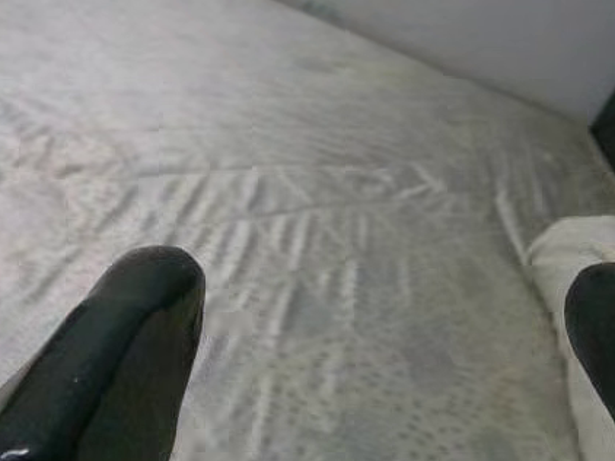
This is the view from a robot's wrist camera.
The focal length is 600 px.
Which sits in front relative to the camera, point <118, 226> or point <196, 85>?
a: point <118, 226> b: point <196, 85>

a

In three-dimensional space, how far apart are point <582, 327> and point <118, 226>?
a: 125.1 centimeters b: 59.2 centimeters c: 264.3 centimeters

b

From where the camera is, is point <308, 94> the more distant one compared to point <582, 327>?
a: Yes b: No

a

what is distance between point <308, 94> and point <217, 296>
a: 77.8 centimeters b: 55.4 centimeters

b

How distant is point <190, 13> from point <13, 347>?
a: 83.5 centimeters b: 117.6 centimeters

a

Find the depth of point <190, 13>.
a: 31.7 centimeters b: 115.5 centimeters c: 60.5 centimeters

b

Compute the depth of point <13, 347> in camera coordinates.
a: 16.6 centimeters b: 49.1 centimeters c: 28.6 centimeters d: 9.7 centimeters

b

What distance is point <217, 296> from the camera at?
a: 60.1 centimeters b: 28.2 centimeters c: 128.1 centimeters

a

